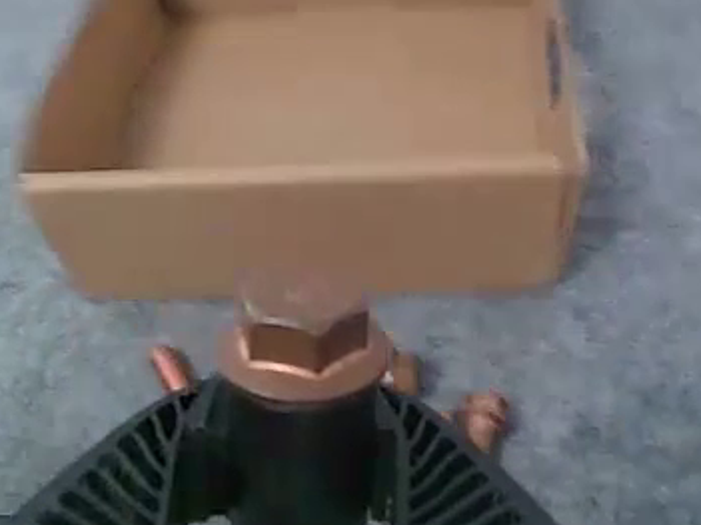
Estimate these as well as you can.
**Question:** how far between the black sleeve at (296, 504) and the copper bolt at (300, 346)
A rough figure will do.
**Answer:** ~1 inch.

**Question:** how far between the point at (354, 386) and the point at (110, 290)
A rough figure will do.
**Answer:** ~10 inches.

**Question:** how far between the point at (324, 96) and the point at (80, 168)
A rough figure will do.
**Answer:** ~5 inches.

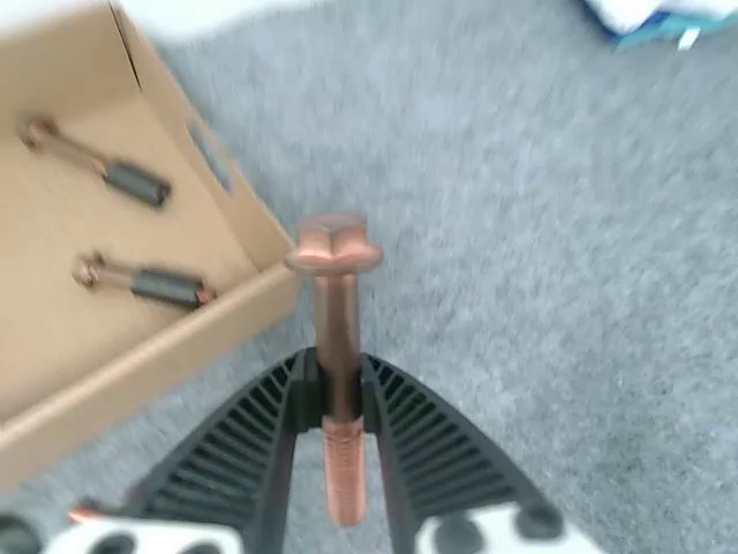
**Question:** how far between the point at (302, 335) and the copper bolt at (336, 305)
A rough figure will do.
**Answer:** ~8 inches.

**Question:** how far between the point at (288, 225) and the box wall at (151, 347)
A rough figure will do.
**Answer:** ~5 inches.

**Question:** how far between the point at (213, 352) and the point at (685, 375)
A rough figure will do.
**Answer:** ~11 inches.

